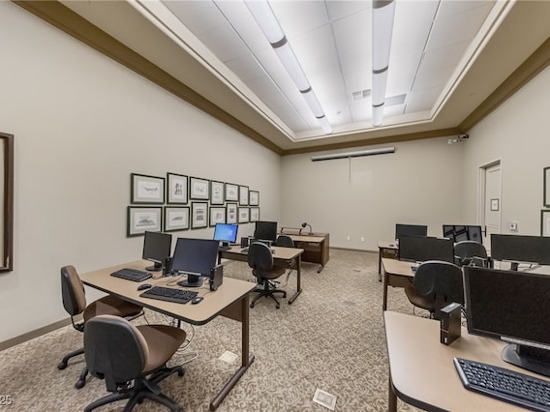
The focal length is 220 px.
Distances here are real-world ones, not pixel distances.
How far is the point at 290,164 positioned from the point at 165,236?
19.3 ft

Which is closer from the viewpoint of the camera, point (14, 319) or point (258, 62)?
point (14, 319)

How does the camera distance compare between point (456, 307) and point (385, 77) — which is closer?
point (456, 307)

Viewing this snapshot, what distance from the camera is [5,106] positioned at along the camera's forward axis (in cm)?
201

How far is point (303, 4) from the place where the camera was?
2.50 meters

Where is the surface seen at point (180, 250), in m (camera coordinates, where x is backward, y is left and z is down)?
(-2.13, 0.94, 0.45)

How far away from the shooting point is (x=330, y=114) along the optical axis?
17.9 feet

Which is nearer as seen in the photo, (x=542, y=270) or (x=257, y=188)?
(x=542, y=270)

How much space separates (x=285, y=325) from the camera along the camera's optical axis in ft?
8.83

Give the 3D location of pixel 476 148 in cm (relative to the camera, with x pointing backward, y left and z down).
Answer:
(-498, -440, -125)

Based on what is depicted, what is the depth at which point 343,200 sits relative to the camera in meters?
6.95

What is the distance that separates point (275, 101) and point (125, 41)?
2.77m

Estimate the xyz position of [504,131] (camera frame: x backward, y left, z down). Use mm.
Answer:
(-3921, -3913, -1283)

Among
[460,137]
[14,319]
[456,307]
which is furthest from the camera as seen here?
[460,137]

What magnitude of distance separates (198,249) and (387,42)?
3.31m

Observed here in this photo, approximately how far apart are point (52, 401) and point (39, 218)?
169 cm

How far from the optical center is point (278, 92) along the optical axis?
172 inches

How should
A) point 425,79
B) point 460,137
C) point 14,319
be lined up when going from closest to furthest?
point 14,319 → point 425,79 → point 460,137

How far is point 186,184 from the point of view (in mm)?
3973

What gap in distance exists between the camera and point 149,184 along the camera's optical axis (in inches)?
129

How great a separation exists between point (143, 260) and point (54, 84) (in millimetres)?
2260

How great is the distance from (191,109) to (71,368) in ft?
12.9

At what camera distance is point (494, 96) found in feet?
13.1
